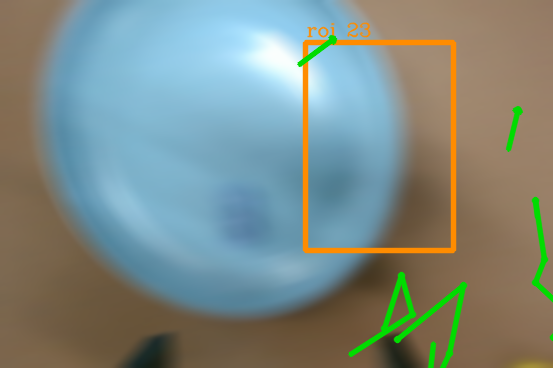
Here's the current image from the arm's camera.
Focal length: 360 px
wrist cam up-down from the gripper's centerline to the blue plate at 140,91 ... up 12.4 cm
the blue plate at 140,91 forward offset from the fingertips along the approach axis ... 5.2 cm
